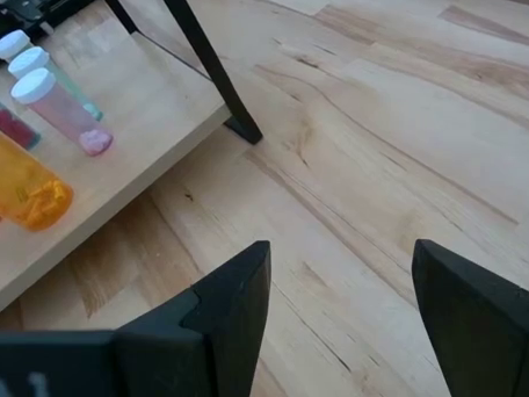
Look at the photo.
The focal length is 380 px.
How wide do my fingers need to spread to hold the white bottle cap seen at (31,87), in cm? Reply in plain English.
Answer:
The width of the white bottle cap seen at (31,87) is 2.6 cm.
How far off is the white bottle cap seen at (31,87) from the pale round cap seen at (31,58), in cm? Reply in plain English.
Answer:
Going straight from the pale round cap seen at (31,58) to the white bottle cap seen at (31,87) covers 3.9 cm.
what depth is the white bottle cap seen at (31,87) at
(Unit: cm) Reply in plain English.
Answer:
From the lens, the white bottle cap seen at (31,87) is about 23.5 cm away.
